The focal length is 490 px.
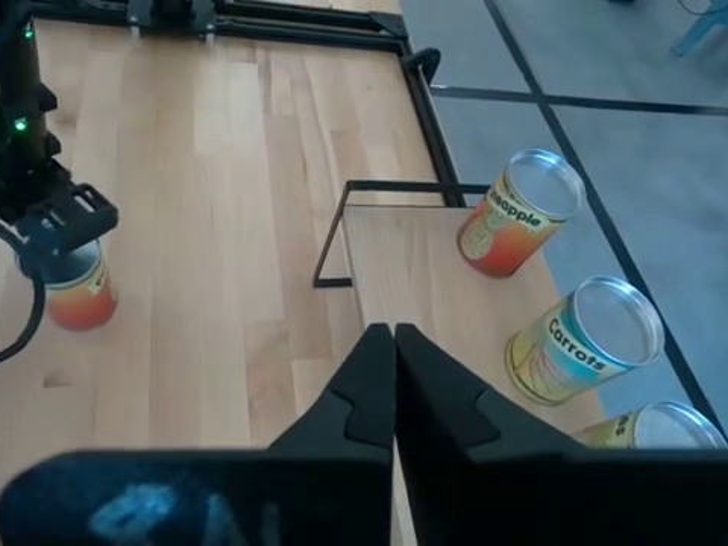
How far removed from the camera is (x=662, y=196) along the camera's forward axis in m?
2.19

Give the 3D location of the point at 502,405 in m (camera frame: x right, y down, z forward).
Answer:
(0.020, 0.019, 0.071)

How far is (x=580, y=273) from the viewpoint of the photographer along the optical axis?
6.020 ft

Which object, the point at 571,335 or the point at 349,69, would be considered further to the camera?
the point at 349,69

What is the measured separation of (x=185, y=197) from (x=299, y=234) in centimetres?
14.5

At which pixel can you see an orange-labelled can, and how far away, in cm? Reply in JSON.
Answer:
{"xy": [81, 288], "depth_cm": 43.1}

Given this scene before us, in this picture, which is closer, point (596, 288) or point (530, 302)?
point (596, 288)

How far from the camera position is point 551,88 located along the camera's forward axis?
94.48 inches

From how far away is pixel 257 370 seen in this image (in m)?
0.51

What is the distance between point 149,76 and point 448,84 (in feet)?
5.83

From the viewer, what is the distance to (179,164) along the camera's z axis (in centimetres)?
61.2

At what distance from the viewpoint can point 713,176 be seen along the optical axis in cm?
237.0

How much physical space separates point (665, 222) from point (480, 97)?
94.8 cm

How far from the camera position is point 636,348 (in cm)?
34.1

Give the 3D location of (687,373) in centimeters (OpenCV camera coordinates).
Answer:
(111.1, 34.6, 173.2)

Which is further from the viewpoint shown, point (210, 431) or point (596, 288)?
point (210, 431)

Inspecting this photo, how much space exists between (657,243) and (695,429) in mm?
1993

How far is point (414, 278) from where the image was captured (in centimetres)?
43.8
